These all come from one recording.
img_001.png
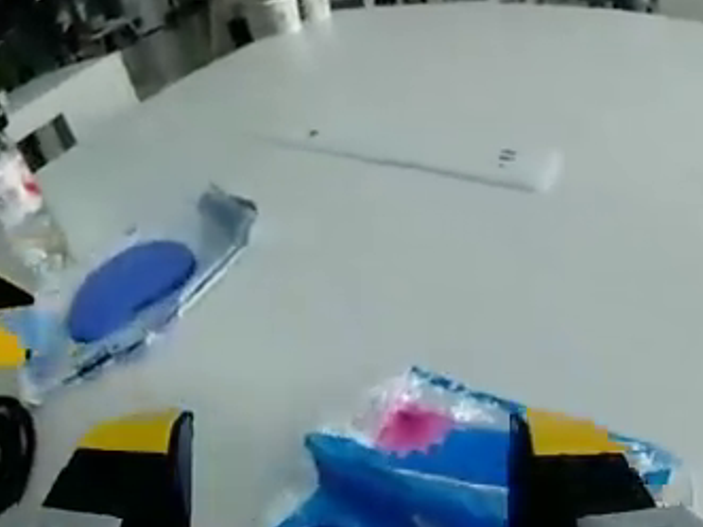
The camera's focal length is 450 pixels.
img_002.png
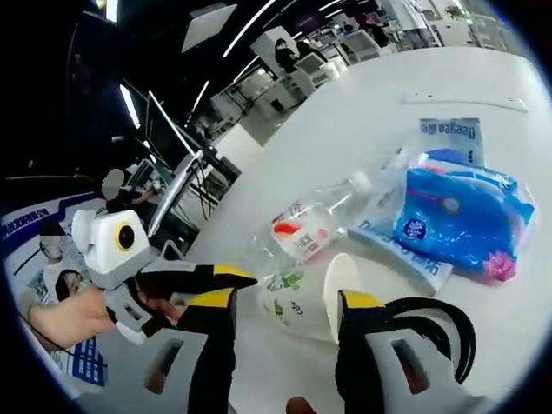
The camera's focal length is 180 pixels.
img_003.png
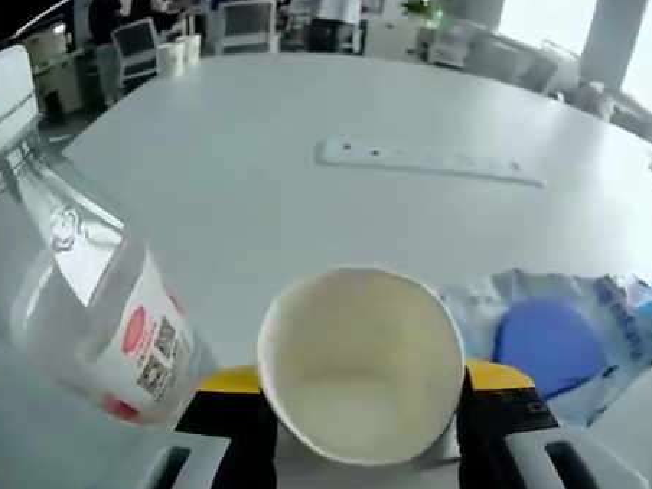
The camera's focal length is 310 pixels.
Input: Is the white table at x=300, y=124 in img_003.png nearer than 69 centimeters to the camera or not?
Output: Yes.
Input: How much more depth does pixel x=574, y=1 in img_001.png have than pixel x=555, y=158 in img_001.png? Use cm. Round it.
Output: 183 centimeters.
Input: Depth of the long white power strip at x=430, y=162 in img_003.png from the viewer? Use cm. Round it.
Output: 33 centimeters.
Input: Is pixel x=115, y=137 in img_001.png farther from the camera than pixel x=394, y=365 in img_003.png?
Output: Yes.
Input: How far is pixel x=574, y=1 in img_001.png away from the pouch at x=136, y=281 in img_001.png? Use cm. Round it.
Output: 288 centimeters.
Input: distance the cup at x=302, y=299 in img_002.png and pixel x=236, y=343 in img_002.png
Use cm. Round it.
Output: 16 centimeters.
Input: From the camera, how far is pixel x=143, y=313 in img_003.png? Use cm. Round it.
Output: 7 centimeters.
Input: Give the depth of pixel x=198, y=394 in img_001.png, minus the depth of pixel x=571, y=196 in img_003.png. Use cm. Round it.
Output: -9 centimeters.
